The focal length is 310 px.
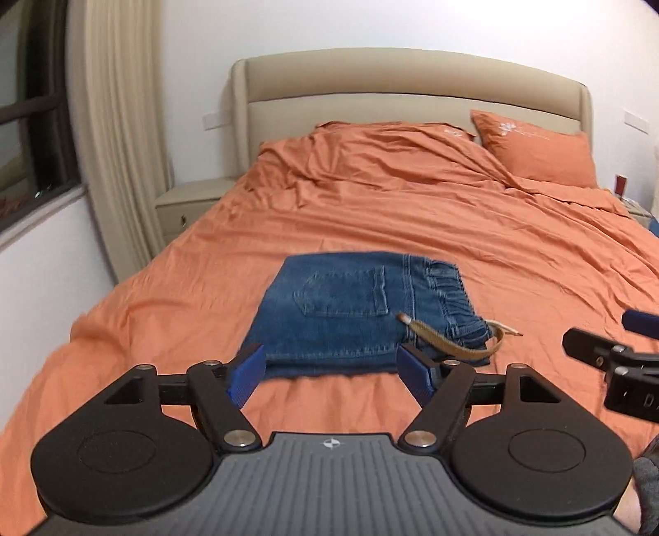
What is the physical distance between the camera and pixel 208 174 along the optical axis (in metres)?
1.591

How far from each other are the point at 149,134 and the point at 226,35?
66.7cm

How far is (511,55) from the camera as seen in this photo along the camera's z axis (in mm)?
1055

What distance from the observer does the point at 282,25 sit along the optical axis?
1.143 metres

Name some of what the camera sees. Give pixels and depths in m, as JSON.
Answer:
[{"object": "tan drawstring", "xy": [448, 344], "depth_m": 0.363}, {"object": "orange bedsheet", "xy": [412, 215], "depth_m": 0.766}, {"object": "bedside table", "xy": [185, 205], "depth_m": 1.334}, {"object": "orange pillow", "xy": [540, 152], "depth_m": 1.031}, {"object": "blue denim pants", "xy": [350, 313], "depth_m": 0.428}, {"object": "beige headboard", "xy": [412, 95], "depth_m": 1.218}]

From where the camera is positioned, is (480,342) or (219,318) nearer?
(480,342)

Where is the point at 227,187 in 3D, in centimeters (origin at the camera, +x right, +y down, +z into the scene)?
(-49.9, -42.6, 140.1)

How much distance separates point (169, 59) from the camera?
1.232 meters

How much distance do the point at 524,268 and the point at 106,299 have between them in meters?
0.862

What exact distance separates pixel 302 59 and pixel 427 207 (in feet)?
3.223

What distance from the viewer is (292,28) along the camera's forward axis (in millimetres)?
1149

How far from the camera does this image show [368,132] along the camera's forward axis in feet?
3.519

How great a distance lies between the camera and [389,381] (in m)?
0.362

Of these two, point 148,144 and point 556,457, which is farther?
point 148,144

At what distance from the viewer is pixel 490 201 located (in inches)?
33.01

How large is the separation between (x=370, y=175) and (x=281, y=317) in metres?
0.717

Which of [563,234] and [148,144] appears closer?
[563,234]

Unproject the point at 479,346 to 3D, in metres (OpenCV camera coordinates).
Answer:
(0.210, 0.101, 0.382)
